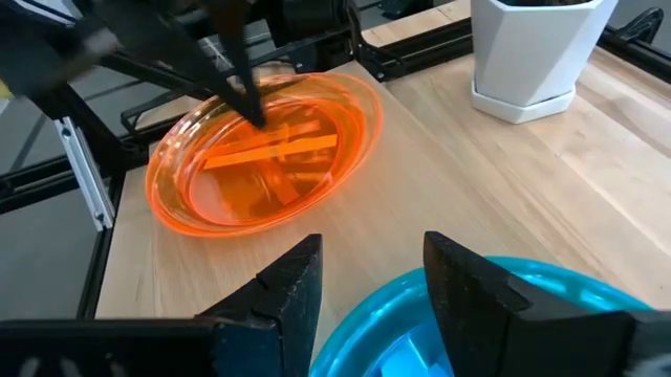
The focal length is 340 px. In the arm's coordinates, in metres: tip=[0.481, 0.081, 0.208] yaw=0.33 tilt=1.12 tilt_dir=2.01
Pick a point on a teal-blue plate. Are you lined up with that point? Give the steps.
Teal-blue plate: at (405, 327)
Spot straight below the gripper: (391, 307)
Gap right in the image ~ 0.003 m
Gap up in the image ~ -0.005 m
Image right, in the arm's axes = (cos(yaw), sin(yaw)) = (cos(0.33), sin(0.33)) = (0.946, 0.324)
Image up, in the arm's axes = (-sin(yaw), cos(yaw)) = (-0.324, 0.946)
Move = gap right * image right + gap up * image up = 0.003 * (0.946, 0.324) + (-0.005) * (-0.324, 0.946) = (0.004, -0.004) m
Target = tip + move = (0.481, 0.081) + (0.004, -0.004) = (0.485, 0.077) m
Distance to move = sqrt(0.004**2 + (-0.004)**2) = 0.006 m
Lined up (within 0.02 m)? 0.006 < 0.02, so yes
